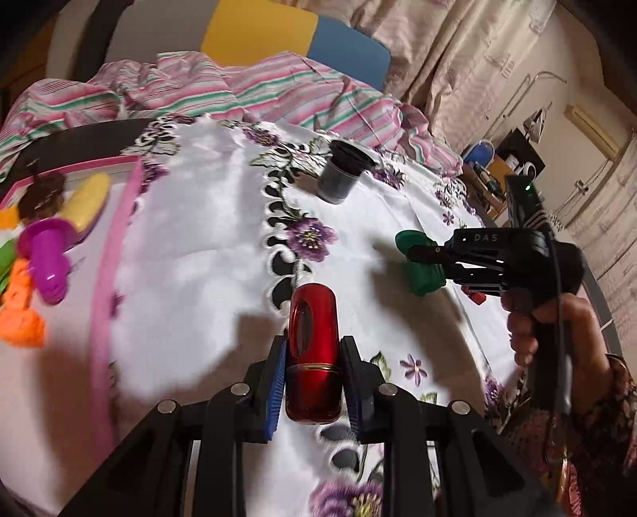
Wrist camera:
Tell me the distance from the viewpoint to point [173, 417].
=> I'd say 0.060 meters.
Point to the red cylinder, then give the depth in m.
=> [313, 354], 0.106 meters
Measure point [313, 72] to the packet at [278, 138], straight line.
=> I can't tell, because I don't see any packet.
